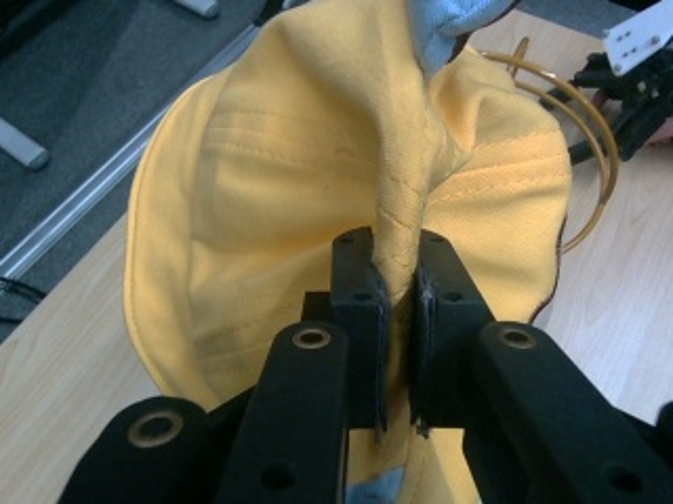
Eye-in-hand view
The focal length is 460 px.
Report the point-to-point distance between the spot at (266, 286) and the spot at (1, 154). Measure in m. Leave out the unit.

1.60

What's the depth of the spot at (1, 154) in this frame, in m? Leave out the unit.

1.36

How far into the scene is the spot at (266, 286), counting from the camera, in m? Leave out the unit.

0.13

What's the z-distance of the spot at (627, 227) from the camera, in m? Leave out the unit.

0.47

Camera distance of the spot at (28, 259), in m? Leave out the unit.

1.21

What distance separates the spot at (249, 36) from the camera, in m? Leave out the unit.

1.50

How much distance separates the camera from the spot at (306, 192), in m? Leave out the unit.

0.14

